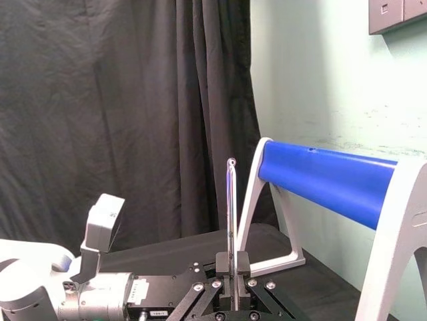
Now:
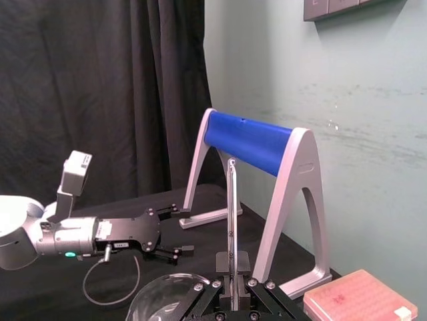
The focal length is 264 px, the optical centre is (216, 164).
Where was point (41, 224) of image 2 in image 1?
[64, 284]
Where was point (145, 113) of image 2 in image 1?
[190, 145]
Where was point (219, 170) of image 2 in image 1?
[268, 206]
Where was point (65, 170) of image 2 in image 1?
[90, 222]
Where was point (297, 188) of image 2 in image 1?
[412, 248]
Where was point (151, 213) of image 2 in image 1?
[196, 269]
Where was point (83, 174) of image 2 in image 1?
[110, 225]
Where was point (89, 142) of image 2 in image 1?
[135, 176]
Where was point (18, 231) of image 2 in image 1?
[38, 291]
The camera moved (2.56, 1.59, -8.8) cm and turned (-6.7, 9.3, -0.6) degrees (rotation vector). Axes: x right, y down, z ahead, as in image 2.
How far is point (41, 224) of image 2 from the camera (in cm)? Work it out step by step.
Same point in image 1: (64, 284)
Lens distortion: small
With the camera's turn undone = (64, 284) rotated by (6.7, -9.3, 0.6) degrees = (9, 258)
Parallax in y = 258 - 224 = 34 px
Pixels from centre = 258 - 164 = 94 px
Depth = (focal length · move down - pixels from centre · move ahead) / parallax = (264 · 1.59 - 94 · (-8.8)) / 34 = (419.76 - (-827.2)) / 34 = 1246.96 / 34 = 36.7 cm
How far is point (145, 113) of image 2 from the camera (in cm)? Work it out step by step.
Same point in image 1: (190, 145)
Lens distortion: small
With the camera's turn undone = (190, 145) rotated by (6.7, -9.3, 0.6) degrees = (145, 112)
Parallax in y = 112 - 113 = -1 px, too small to triangulate
Estimated depth ≈ 103.4 cm
